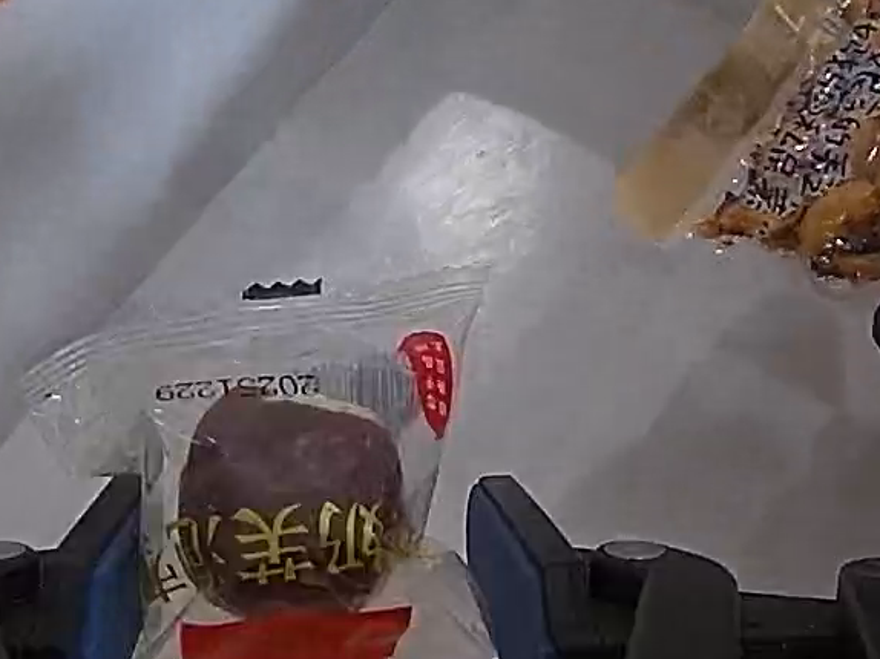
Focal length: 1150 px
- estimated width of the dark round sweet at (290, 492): 0.025 meters
